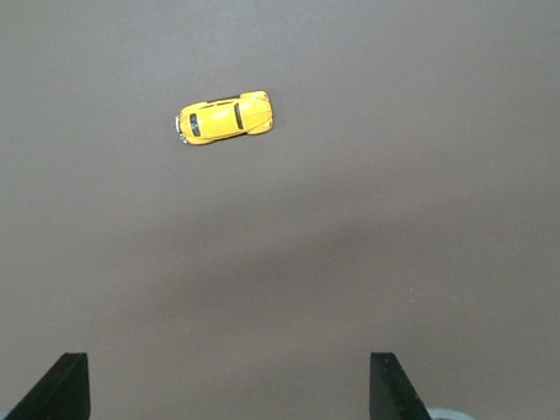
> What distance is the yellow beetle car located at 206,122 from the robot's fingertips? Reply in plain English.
Measured at the fingertips, my distance to the yellow beetle car located at 206,122 is 39.0 centimetres.
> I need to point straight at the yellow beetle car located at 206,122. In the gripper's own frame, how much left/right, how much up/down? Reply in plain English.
The alignment correction needed for the yellow beetle car located at 206,122 in the gripper frame is 5.1 centimetres to the left and 9.4 centimetres up.
